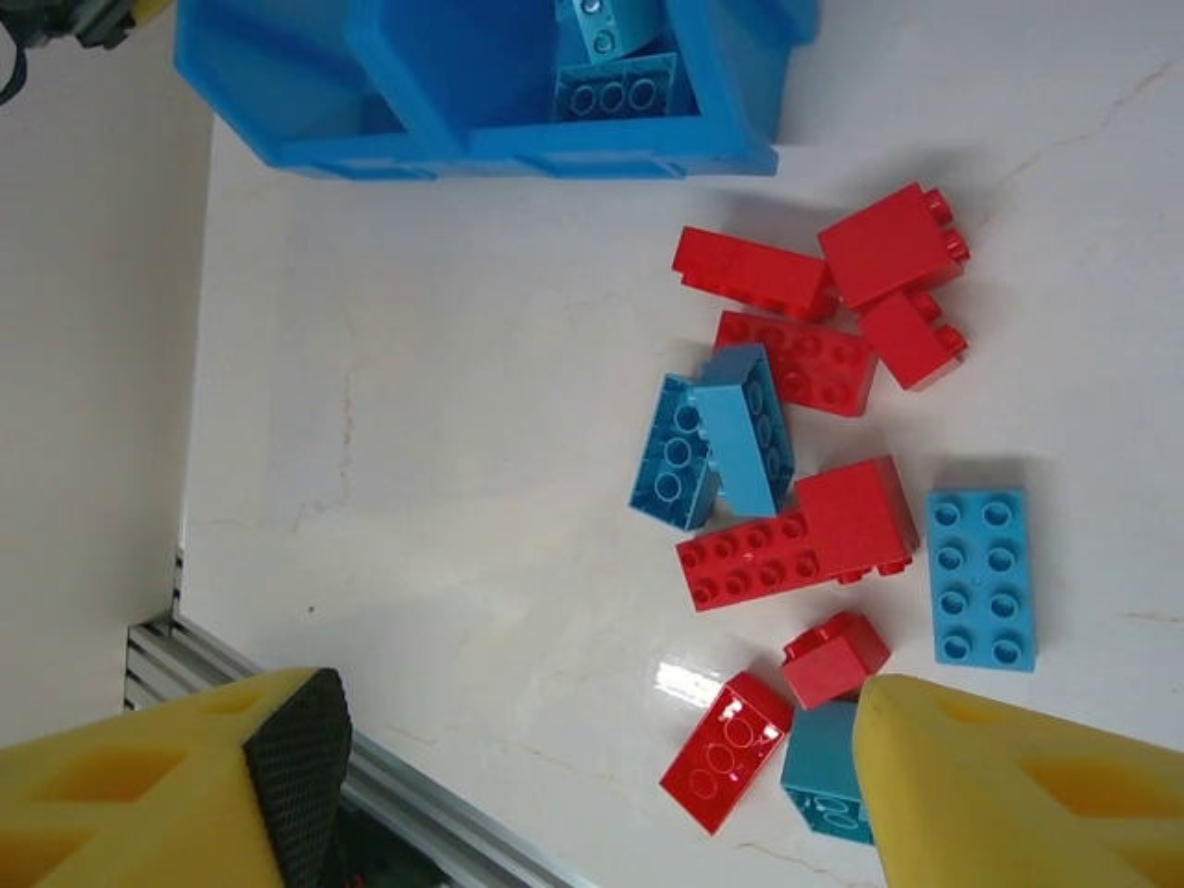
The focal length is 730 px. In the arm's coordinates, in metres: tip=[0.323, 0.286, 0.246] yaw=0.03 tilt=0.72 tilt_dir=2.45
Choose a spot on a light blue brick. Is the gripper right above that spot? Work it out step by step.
Light blue brick: at (733, 396)
Spot straight below the gripper: (908, 526)
Offset right in the picture: about -0.054 m
Offset up in the picture: about 0.048 m
Picture right, in the arm's axes = (cos(yaw), sin(yaw)) = (cos(0.03), sin(0.03)) = (1.000, 0.030)
Picture up, in the arm's axes = (-sin(yaw), cos(yaw)) = (-0.030, 1.000)
Move = offset right * picture right + offset up * picture up = -0.054 * (1.000, 0.030) + 0.048 * (-0.030, 1.000) = (-0.055, 0.046) m
Goal = tip + move = (0.323, 0.286) + (-0.055, 0.046) = (0.268, 0.332) m
Distance to move = sqrt((-0.055)^2 + 0.046^2) = 0.072 m
Lined up (within 0.02 m)? 0.072 >= 0.02, so no
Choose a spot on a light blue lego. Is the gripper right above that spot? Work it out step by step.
Light blue lego: at (981, 578)
Spot straight below the gripper: (908, 526)
Offset right in the picture: about 0.024 m
Offset up in the picture: about -0.017 m
Picture right, in the arm's axes = (cos(yaw), sin(yaw)) = (cos(0.03), sin(0.03)) = (1.000, 0.030)
Picture up, in the arm's axes = (-sin(yaw), cos(yaw)) = (-0.030, 1.000)
Move = offset right * picture right + offset up * picture up = 0.024 * (1.000, 0.030) + (-0.017) * (-0.030, 1.000) = (0.025, -0.016) m
Goal = tip + move = (0.323, 0.286) + (0.025, -0.016) = (0.348, 0.270) m
Distance to move = sqrt(0.025^2 + (-0.016)^2) = 0.030 m
Lined up (within 0.02 m)? 0.030 >= 0.02, so no
